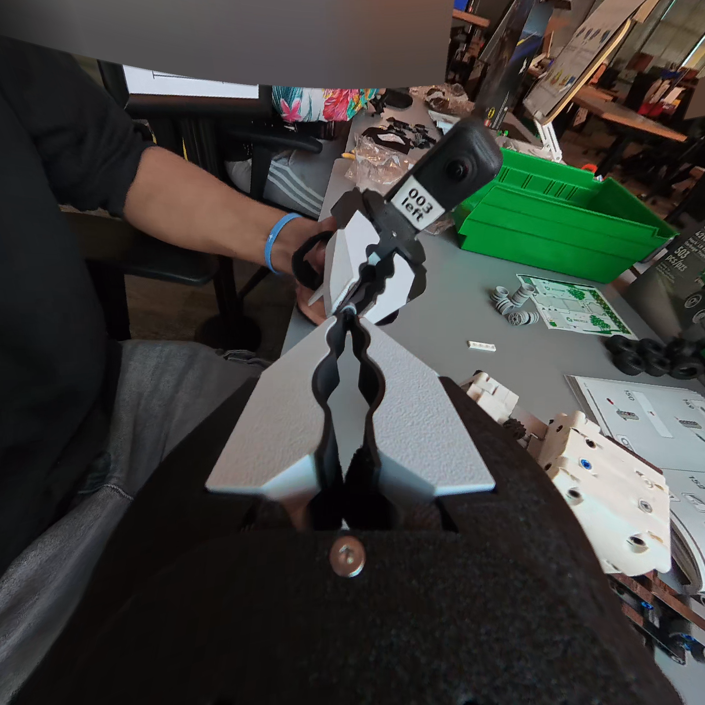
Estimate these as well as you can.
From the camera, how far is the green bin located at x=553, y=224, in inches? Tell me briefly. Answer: Roughly 16.6 inches.
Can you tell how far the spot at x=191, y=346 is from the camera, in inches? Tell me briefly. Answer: Estimated at 17.4 inches.
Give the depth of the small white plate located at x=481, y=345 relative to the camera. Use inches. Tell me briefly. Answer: About 13.3 inches from the camera.
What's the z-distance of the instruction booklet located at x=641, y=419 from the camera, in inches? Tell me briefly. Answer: About 12.2 inches from the camera.
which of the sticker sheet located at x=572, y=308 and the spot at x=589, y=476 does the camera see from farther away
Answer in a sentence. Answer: The sticker sheet located at x=572, y=308 is the more distant one.
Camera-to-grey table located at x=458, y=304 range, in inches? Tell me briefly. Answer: Roughly 15.0 inches.
